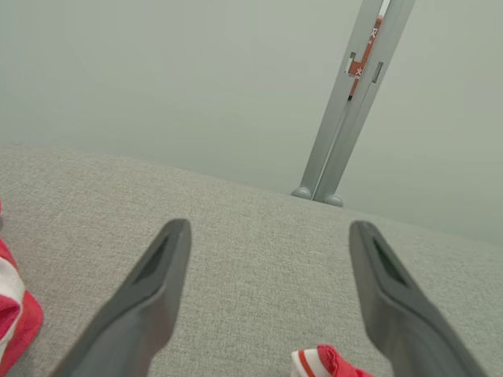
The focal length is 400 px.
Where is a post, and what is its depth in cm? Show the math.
Location: (343, 135)
Endpoints: (342, 55), (386, 71)
Span in the image = sqrt((386 - 342)^2 + (71 - 55)^2) = 47 px
Real span: about 7.9 cm
Distance from the camera = focal length * real span / span in the image = 400 * 7.9 / 47 = 67.2 cm
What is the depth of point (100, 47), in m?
0.665
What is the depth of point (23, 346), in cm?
21.3
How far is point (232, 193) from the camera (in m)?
0.438
